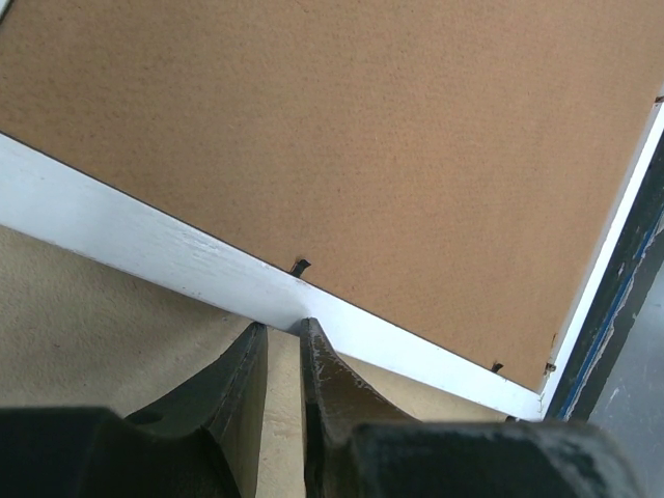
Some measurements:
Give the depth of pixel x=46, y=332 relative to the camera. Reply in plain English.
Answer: 4.7 in.
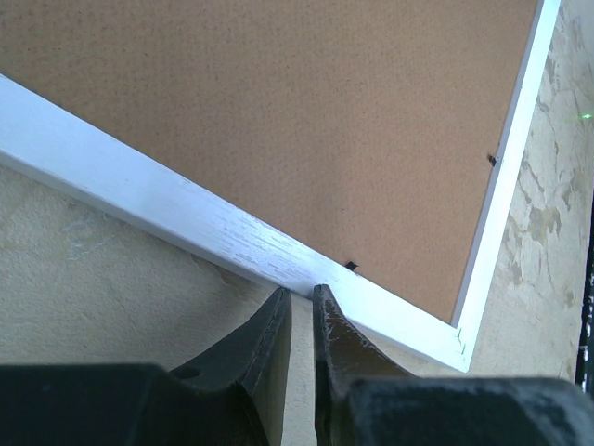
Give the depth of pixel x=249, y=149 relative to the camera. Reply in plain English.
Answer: 6.2 in.
